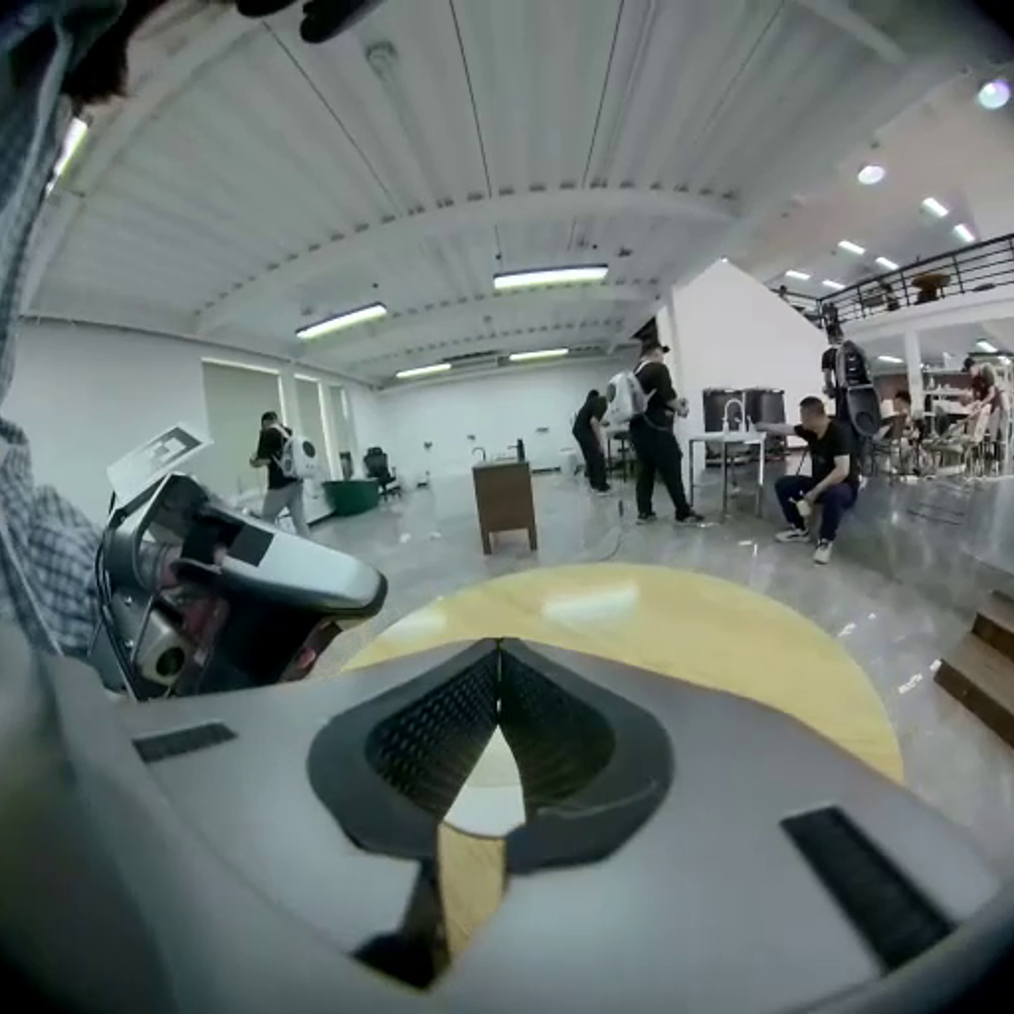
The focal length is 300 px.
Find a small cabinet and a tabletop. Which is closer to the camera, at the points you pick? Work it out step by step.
Small cabinet: at (504, 506), depth ~ 236.0 cm
Tabletop: at (719, 624), depth ~ 29.9 cm
Depths: 29.9 < 236.0
Answer: tabletop
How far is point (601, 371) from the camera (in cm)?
509.7
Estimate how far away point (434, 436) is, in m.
5.28
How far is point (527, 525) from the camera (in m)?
2.38
